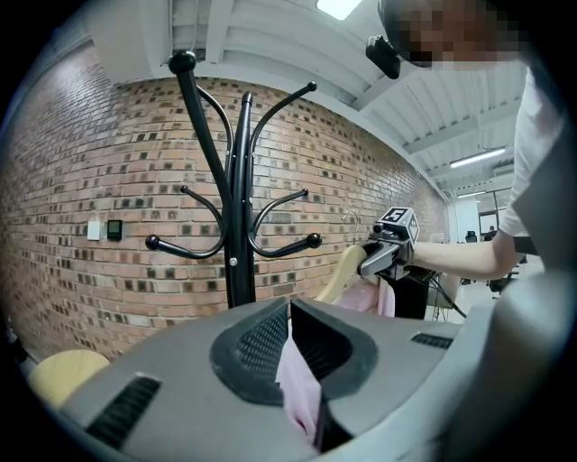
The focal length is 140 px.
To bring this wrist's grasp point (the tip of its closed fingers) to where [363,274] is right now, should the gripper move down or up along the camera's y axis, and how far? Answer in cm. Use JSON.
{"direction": "down", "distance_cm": 3.0}

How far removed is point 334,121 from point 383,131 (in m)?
1.08

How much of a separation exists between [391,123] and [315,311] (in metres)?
2.51

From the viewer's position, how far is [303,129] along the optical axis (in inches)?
31.70

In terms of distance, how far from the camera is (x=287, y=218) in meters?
0.72

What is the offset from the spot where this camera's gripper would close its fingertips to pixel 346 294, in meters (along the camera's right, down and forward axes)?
(0.123, 0.097, 0.173)

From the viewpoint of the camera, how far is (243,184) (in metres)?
0.23

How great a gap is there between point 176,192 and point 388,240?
79.6cm

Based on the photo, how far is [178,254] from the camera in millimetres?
161

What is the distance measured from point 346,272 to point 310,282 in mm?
584

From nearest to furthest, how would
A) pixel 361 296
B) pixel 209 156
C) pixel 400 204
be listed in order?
pixel 209 156 → pixel 361 296 → pixel 400 204

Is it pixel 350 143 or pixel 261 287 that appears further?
pixel 350 143

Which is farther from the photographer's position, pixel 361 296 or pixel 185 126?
pixel 185 126

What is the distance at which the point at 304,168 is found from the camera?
2.573 feet

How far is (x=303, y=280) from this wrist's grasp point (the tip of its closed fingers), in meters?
0.67

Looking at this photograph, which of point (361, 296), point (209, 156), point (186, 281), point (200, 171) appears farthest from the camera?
point (200, 171)

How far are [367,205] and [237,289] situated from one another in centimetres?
112.4

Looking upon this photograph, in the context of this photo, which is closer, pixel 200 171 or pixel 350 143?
pixel 200 171

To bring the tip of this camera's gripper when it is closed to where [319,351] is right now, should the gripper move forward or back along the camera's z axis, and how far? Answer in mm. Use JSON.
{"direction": "back", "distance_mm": 42}

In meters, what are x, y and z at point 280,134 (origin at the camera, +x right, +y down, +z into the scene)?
(-0.056, -0.582, 0.732)

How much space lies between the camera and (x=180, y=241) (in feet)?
1.65

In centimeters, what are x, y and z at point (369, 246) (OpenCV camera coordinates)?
(18.2, 4.0, 28.4)

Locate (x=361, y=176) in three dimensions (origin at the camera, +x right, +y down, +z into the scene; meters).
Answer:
(0.593, -0.445, 1.014)

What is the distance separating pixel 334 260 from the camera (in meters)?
0.83

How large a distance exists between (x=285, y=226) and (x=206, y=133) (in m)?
0.61

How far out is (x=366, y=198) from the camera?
1018mm

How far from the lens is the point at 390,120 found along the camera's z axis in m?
1.33
